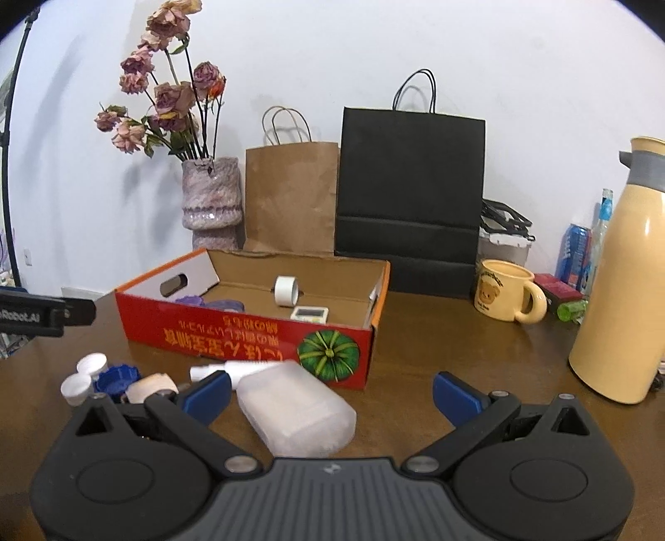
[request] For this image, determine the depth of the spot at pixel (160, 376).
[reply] 23.2 cm
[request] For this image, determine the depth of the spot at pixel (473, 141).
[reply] 43.8 cm
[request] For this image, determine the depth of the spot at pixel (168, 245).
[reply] 76.0 cm
